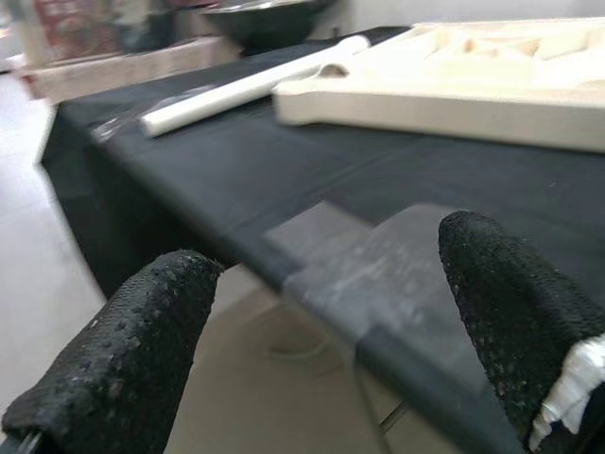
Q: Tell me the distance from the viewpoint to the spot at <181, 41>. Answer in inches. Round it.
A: 47 inches
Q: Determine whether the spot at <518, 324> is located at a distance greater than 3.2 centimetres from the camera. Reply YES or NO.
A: YES
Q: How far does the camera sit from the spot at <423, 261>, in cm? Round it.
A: 21 centimetres
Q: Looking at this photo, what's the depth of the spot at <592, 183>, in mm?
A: 263 millimetres
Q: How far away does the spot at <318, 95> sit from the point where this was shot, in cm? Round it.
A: 42 centimetres
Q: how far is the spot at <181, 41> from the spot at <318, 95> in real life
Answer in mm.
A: 969 millimetres
